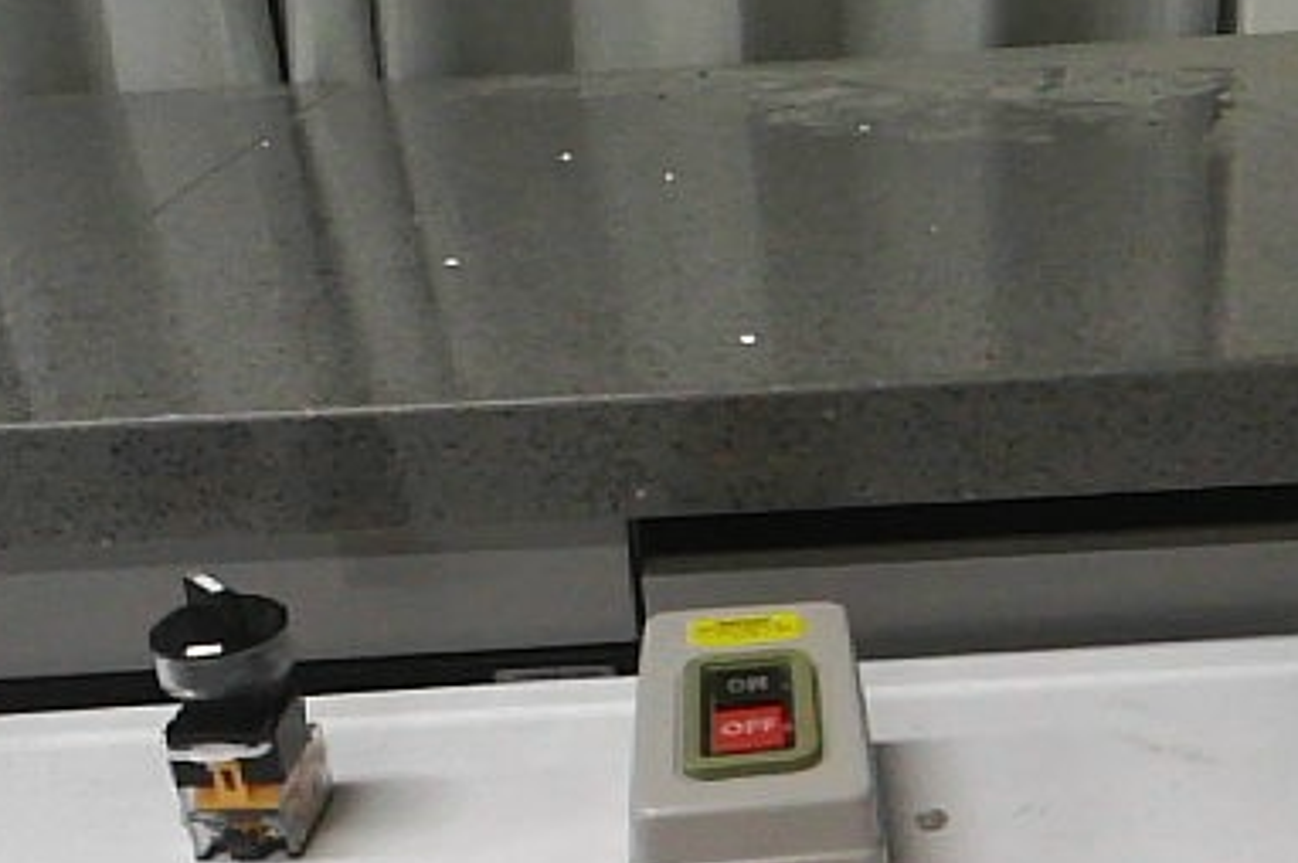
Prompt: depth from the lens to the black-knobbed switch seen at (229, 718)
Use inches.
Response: 17.0

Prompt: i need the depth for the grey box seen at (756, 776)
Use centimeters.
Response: 38.7

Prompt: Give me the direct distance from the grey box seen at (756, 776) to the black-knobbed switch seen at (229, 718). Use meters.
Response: 0.144

